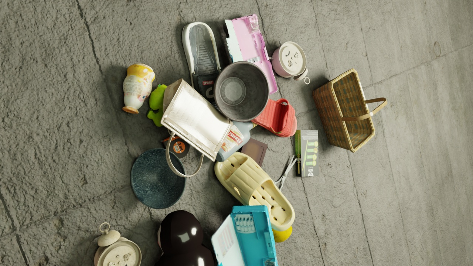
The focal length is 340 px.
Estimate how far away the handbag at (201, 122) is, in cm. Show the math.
Endpoints: (181, 78), (181, 177)
Real span ≈ 22.3 cm
Span in the image = 177 − 78 = 99 px
Depth = focal length × real span / span in the image = 340 × 22.3 / 99 = 76.6 cm
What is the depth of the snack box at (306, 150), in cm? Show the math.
Endpoints: (306, 129), (307, 176)
Real span ≈ 15.0 cm
Span in the image = √((307 − 306)² + (176 − 129)²) = 47 px
Depth = focal length × real span / span in the image = 340 × 15.0 / 47 = 108.5 cm
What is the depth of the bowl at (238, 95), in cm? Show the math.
Endpoints: (241, 61), (241, 121)
Real span ≈ 15.0 cm
Span in the image = 121 − 61 = 60 px
Depth = focal length × real span / span in the image = 340 × 15.0 / 60 = 85.0 cm
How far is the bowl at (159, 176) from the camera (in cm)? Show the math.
Endpoints: (158, 148), (158, 209)
Real span ≈ 14.0 cm
Span in the image = 209 − 148 = 61 px
Depth = focal length × real span / span in the image = 340 × 14.0 / 61 = 78.0 cm
